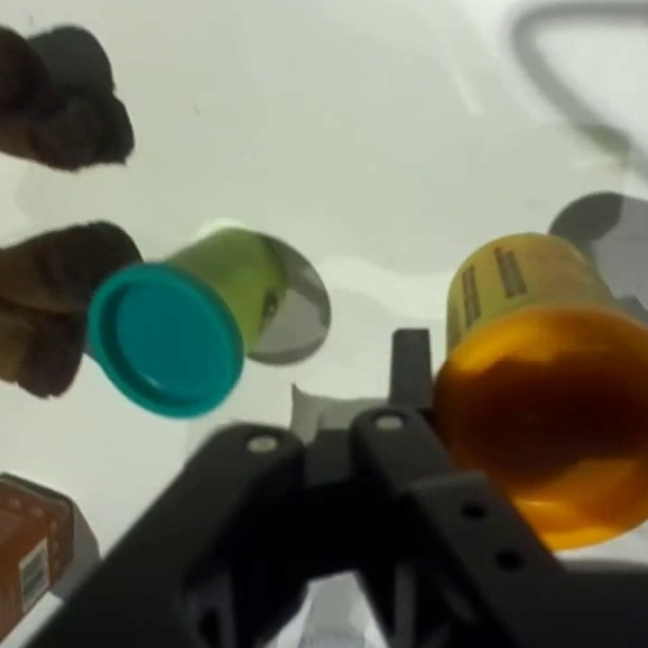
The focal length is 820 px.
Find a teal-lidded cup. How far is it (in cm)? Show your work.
Pixel: (183, 311)
Endpoints: (101, 367), (285, 291)
Size in the image = sqrt((285 - 101)**2 + (367 - 291)**2) = 199 px
Actual size ~ 6.5 cm
Distance from the camera = focal length * actual size / size in the image = 820 * 6.5 / 199 = 26.8 cm
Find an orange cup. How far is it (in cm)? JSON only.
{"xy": [561, 383], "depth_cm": 14.6}
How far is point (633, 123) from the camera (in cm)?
24.1
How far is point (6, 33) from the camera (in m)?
0.248
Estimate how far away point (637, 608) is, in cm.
8.8
